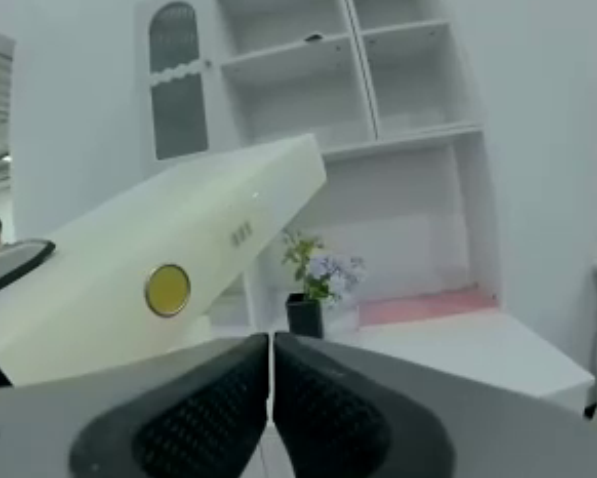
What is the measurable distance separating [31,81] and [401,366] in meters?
1.94

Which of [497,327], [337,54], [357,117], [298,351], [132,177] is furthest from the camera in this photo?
[132,177]

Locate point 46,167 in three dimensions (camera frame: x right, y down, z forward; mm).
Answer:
(-1197, -295, 1174)

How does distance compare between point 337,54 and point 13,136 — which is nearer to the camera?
point 337,54

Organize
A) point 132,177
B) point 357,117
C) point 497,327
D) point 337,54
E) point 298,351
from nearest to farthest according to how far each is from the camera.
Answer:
point 298,351
point 497,327
point 337,54
point 357,117
point 132,177

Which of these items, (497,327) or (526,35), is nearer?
(497,327)

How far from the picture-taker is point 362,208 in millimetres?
1001

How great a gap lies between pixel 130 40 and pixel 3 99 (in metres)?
2.15

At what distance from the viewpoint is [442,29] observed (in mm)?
715

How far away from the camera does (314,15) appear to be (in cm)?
92.6

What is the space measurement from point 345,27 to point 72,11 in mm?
1417

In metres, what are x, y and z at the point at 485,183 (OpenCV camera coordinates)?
(0.507, -0.133, 0.766)

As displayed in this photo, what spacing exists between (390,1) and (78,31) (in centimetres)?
142.4

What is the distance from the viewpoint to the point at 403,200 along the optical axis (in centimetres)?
97.9

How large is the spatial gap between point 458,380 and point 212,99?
865 mm

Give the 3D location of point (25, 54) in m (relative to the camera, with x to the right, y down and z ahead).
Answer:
(-1.506, -0.949, 1.130)

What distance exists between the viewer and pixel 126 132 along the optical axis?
107.5 centimetres

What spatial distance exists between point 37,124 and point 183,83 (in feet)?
3.36

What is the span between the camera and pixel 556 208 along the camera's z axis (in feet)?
3.00

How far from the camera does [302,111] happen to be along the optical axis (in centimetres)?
97.7

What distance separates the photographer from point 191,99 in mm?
790

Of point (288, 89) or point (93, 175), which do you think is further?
point (93, 175)

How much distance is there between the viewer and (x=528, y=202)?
0.92m
